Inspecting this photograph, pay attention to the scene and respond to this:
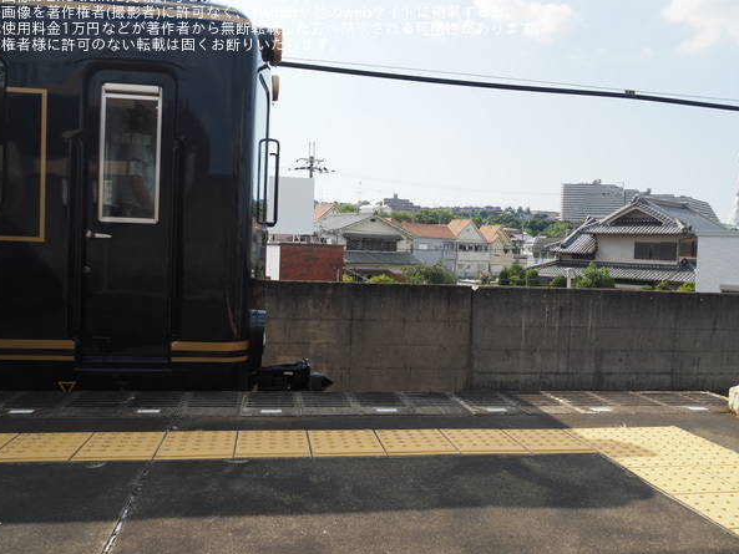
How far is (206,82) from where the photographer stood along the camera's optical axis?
4.97 metres

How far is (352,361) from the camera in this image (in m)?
8.53

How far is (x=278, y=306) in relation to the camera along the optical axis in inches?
337

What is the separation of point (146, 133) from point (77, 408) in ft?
6.68

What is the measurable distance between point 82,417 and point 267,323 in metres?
4.01

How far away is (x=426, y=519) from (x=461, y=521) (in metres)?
0.17

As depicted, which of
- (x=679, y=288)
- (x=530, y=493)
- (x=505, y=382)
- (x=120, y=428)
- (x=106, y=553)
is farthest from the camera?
(x=679, y=288)

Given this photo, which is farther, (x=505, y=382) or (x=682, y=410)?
(x=505, y=382)

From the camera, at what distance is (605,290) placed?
330 inches

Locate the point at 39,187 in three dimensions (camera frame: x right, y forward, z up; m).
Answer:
(-2.37, 4.85, 0.64)

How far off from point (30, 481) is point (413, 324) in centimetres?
551

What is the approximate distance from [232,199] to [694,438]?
3.77 m

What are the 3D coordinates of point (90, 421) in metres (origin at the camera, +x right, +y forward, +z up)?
(-1.90, 4.58, -0.98)

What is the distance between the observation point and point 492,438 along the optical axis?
4.60 m

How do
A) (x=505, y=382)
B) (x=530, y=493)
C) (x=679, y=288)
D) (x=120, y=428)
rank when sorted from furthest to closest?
(x=679, y=288), (x=505, y=382), (x=120, y=428), (x=530, y=493)

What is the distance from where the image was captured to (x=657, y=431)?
4.94 m

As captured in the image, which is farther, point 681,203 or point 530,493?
point 681,203

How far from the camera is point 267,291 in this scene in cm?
854

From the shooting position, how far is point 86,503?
10.8ft

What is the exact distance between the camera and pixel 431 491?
3610 mm

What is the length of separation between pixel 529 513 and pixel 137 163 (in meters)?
3.58

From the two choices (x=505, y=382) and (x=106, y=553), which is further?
(x=505, y=382)

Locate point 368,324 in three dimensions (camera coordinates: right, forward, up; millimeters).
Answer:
(-16, 8500, -599)
